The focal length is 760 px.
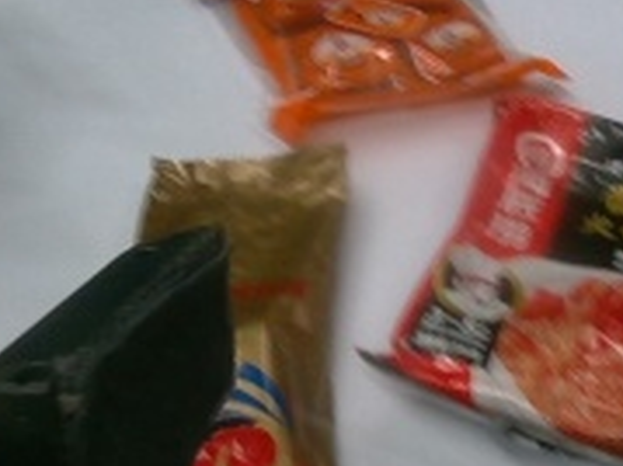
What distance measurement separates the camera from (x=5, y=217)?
1.229 ft

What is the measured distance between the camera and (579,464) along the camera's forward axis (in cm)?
27.1

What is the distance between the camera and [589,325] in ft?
0.897

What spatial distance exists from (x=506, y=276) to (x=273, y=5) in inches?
9.96

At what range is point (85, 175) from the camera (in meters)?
0.394

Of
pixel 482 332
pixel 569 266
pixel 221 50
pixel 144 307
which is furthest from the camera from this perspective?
pixel 221 50

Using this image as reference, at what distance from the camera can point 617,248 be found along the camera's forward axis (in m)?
0.323

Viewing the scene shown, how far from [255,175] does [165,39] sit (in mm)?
161

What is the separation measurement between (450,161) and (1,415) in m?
0.349

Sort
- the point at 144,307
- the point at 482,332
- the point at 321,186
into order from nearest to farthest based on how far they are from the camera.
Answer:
the point at 144,307 → the point at 482,332 → the point at 321,186

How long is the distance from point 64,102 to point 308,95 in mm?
130

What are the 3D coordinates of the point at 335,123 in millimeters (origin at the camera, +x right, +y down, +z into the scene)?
(15, -60, 419)

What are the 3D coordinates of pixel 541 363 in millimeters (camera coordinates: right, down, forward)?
(82, 47, 260)

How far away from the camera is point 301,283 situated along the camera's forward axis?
11.77 inches

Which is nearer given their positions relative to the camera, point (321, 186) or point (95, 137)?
point (321, 186)

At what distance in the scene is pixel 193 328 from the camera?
84mm

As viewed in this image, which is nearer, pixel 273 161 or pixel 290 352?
pixel 290 352

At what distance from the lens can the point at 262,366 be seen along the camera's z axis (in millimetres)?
270

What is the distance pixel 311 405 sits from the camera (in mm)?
278

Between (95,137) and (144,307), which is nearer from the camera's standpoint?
(144,307)

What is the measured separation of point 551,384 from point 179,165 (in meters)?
0.203

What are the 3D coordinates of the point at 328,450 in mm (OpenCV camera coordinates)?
(7, 78, 276)

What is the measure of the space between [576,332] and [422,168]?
146 mm
